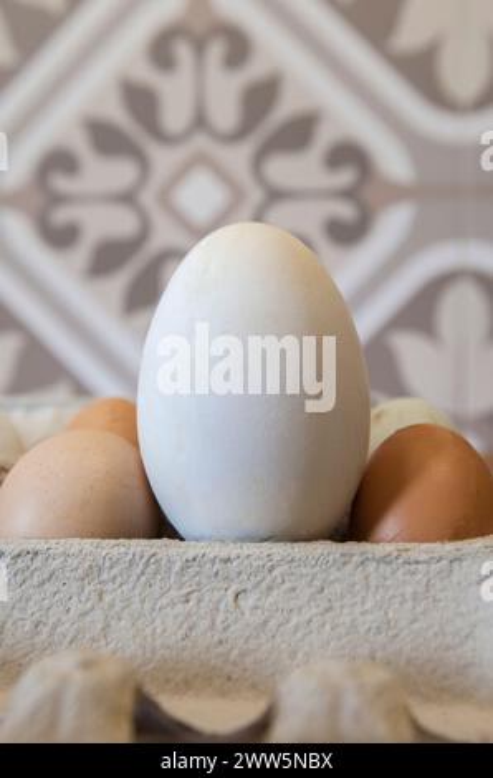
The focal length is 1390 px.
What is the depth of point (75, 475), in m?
0.37
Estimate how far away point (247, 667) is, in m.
0.34
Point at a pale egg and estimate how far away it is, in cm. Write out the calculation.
Location: (244, 409)
Opposite edges: (247, 224), (257, 538)
Apparent size = √((257 - 247)² + (538 - 224)²) = 314 px
Real size ≈ 8.2 cm
Depth = focal length × real size / apparent size = 1390 × 8.2 / 314 = 36.3 cm
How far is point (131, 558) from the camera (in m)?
0.34
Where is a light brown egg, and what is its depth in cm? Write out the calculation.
Location: (110, 417)
Opposite edges: (75, 416), (136, 421)
Apparent size = √((136 - 75)² + (421 - 416)²) = 61 px
Real size ≈ 1.9 cm
Depth = focal length × real size / apparent size = 1390 × 1.9 / 61 = 43.3 cm
